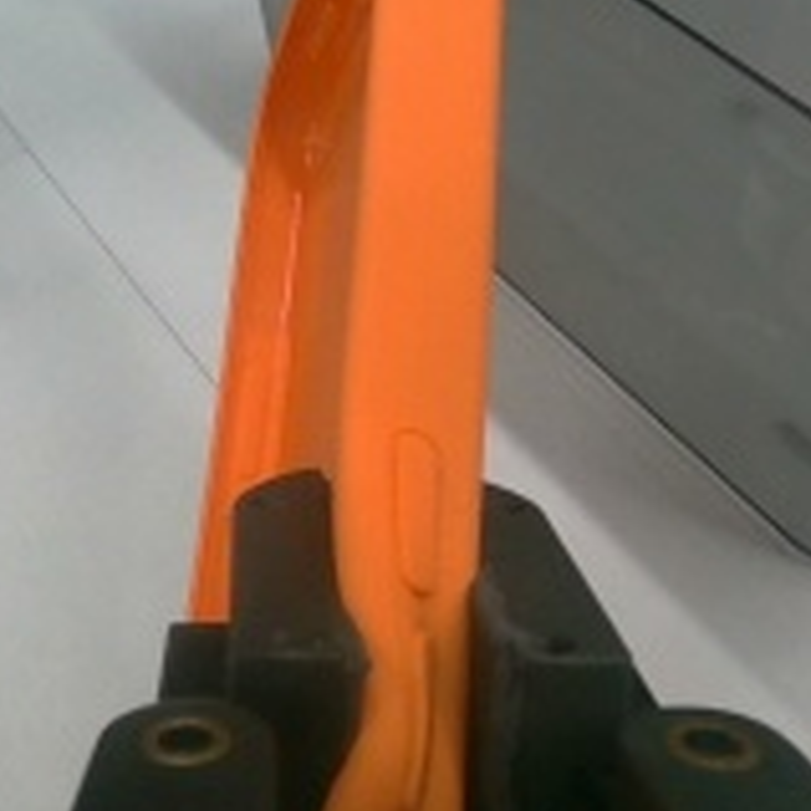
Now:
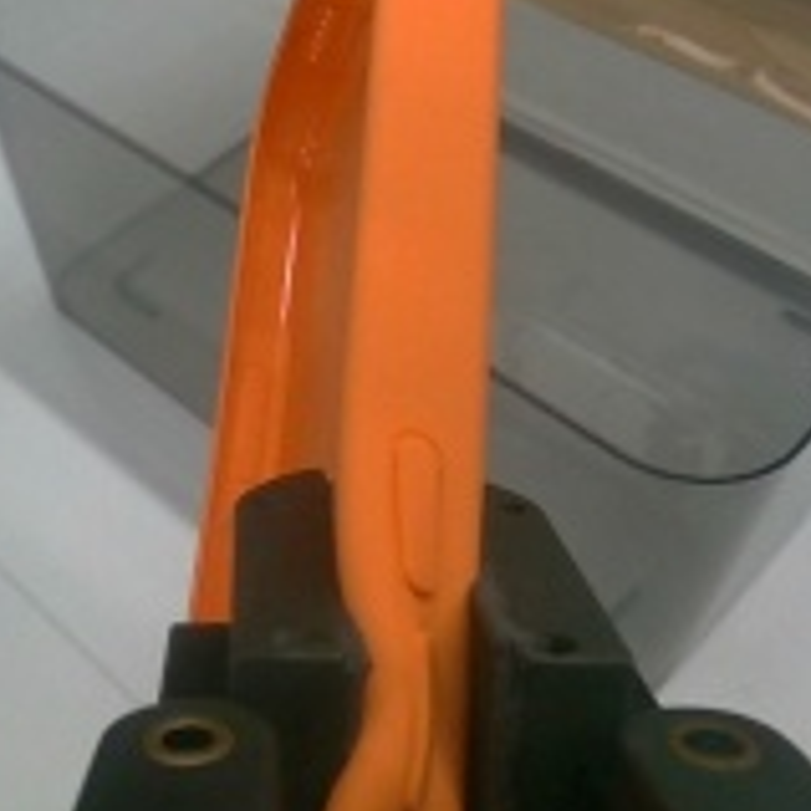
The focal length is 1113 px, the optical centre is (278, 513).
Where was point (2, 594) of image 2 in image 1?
[179, 364]
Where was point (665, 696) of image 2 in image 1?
out of view
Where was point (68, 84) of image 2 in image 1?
out of view
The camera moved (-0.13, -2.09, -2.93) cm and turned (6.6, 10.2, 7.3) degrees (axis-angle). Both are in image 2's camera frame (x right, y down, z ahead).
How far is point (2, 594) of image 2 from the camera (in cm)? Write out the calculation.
Same point in image 1: (179, 364)
Lens distortion: small
With the camera's turn undone = (179, 364) rotated by (-6.6, -10.2, -7.3) degrees = (-35, 517)
Shift in y = 517 - 594 = -77 px
Pixels from centre = 517 - 513 = 4 px
Depth = (focal length × move down - pixels from centre × move ahead) / shift = (1113 × (-2.09) - 4 × (-2.93)) / (-77) = (-2326.17 - (-11.72)) / (-77) = -2314.45 / (-77) = 30.1 cm
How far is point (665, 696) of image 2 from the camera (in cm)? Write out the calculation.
Same point in image 1: out of view, so can't triangulate
Depth by eye ≈ 26.9 cm
